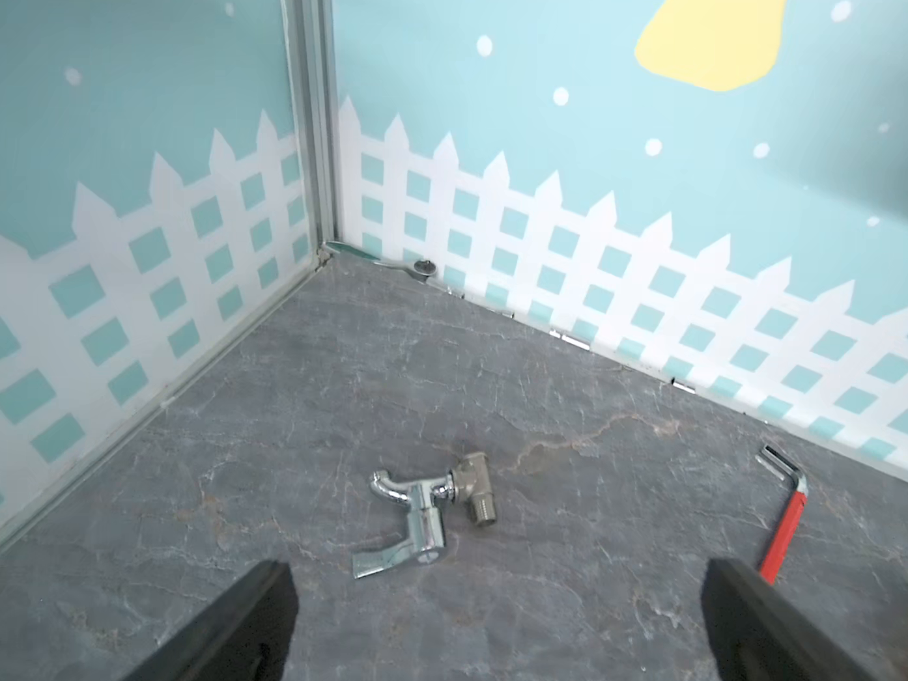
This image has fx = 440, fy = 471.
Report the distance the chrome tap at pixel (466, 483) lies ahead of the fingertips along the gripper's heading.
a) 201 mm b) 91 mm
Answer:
a) 201 mm
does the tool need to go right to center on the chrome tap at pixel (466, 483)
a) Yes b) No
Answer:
b) No
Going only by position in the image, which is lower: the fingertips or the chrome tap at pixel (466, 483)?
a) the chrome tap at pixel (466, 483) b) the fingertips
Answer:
b) the fingertips
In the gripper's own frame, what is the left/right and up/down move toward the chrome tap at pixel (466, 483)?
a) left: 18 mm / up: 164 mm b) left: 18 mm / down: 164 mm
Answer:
b) left: 18 mm / down: 164 mm
